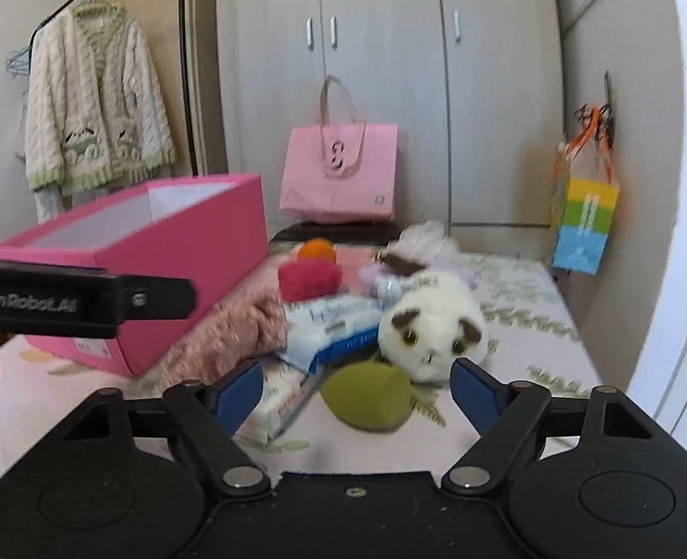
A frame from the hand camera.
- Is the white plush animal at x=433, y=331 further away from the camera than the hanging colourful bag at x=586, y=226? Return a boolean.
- false
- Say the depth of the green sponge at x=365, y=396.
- approx. 8.5 inches
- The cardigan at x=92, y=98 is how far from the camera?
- approx. 36.6 inches
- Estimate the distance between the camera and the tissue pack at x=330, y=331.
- approx. 10.3 inches
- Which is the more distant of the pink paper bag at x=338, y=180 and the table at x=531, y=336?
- the pink paper bag
